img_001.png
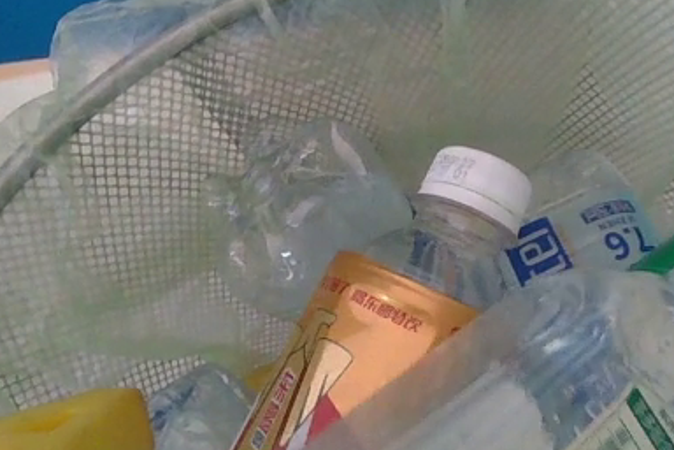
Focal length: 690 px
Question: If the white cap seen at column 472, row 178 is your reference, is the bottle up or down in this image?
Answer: down

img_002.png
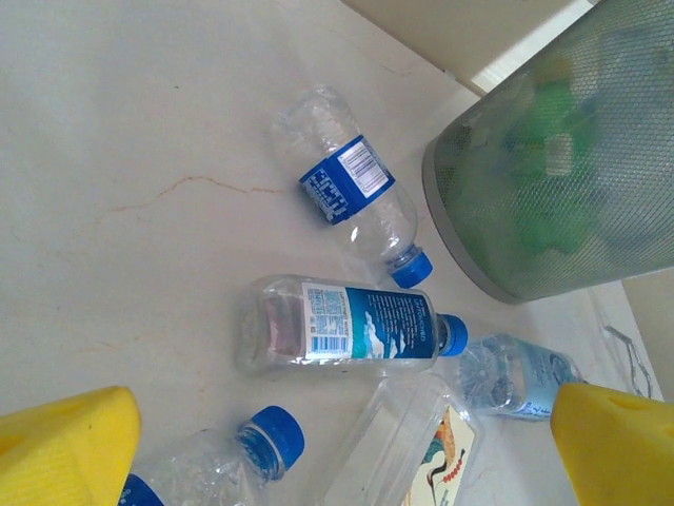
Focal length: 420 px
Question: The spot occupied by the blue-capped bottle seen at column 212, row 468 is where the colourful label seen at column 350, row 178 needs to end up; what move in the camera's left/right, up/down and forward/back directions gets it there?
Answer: 62 mm to the left / 141 mm down / 100 mm back

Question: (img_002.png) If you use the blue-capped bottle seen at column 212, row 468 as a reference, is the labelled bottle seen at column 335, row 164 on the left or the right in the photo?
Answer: right

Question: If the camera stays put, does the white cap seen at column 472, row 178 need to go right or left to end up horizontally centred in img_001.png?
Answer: left

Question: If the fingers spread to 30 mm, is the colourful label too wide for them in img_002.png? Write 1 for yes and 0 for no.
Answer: 1

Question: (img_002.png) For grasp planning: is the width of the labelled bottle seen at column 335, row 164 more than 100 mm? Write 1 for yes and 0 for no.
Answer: 0

